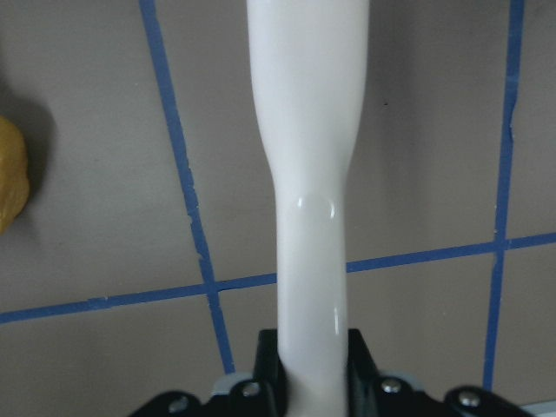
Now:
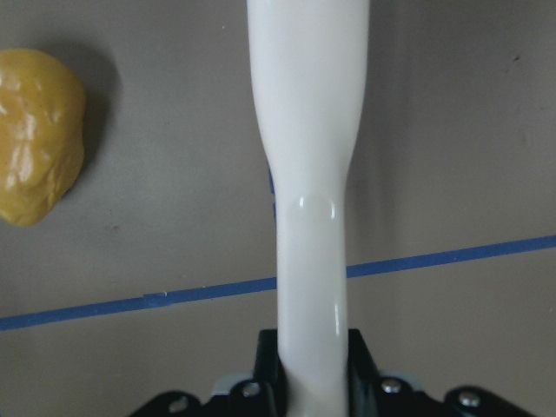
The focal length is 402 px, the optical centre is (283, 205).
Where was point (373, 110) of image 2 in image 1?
hidden
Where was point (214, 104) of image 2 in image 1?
[133, 144]
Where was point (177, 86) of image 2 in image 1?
[102, 130]
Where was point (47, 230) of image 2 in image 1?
[5, 246]
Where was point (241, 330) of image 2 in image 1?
[174, 329]
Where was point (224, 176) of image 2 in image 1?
[147, 201]
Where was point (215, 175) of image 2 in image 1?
[140, 200]
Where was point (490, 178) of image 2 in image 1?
[377, 200]
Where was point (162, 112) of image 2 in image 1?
[92, 151]
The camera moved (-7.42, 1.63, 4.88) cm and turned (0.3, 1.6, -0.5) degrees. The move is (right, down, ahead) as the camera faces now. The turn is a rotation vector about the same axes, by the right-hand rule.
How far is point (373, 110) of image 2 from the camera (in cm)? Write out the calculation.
Match in image 1: hidden, so can't triangulate
Estimated depth ≈ 24.7 cm
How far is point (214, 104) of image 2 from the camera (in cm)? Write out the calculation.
Match in image 1: (133, 144)
Lens distortion: small
Corrected for the turn = (133, 144) rotated by (-0.3, -1.6, 0.5) degrees = (121, 144)
Shift in x = 121 - 214 = -93 px
Pixels from centre = 121 - 283 = -162 px
Depth = (focal length × move right - pixels from centre × move ahead) / shift = (402 × (-7.42) - (-162) × 4.88) / (-93) = (-2982.84 - (-790.56)) / (-93) = -2192.28 / (-93) = 23.6 cm
